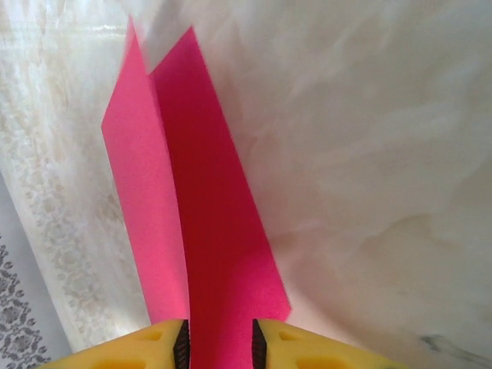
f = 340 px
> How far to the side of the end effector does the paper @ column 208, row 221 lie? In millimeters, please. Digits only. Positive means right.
-4
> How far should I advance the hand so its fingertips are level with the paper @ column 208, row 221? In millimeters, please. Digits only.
38
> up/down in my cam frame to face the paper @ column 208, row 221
up
